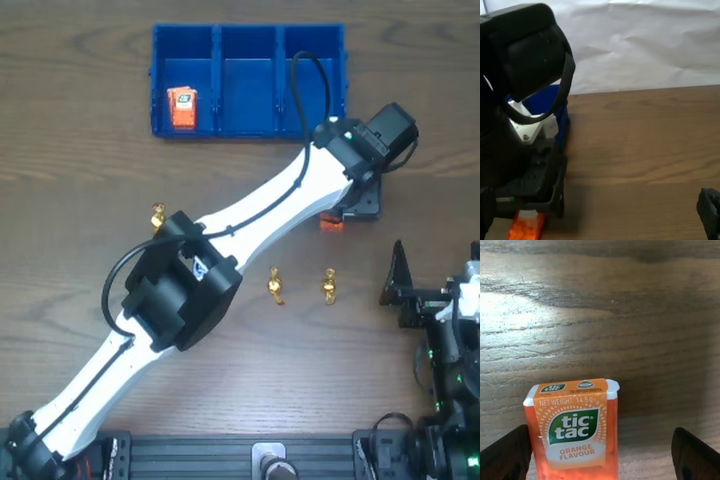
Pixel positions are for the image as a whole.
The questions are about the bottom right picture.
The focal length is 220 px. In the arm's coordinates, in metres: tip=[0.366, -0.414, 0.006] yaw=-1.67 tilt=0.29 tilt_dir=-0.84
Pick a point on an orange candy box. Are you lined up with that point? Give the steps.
Orange candy box: at (574, 434)
Where the gripper would land: (597, 440)
Error right in the image ≈ -0.010 m
Error up in the image ≈ 0.010 m
Image right, in the arm's axes = (cos(yaw), sin(yaw)) = (cos(-1.67), sin(-1.67)) = (-0.099, -0.995)
Image up, in the arm's axes = (-sin(yaw), cos(yaw)) = (0.995, -0.099)
Move = error right × image right + error up × image up = -0.010 × (-0.099, -0.995) + 0.010 × (0.995, -0.099) = (0.011, 0.009) m
New position = tip + move = (0.366, -0.414) + (0.011, 0.009) = (0.377, -0.405) m
Length of the move = √(0.011² + 0.009²) = 0.014 m
Lined up (within 0.02 m)? 0.014 < 0.02, so yes
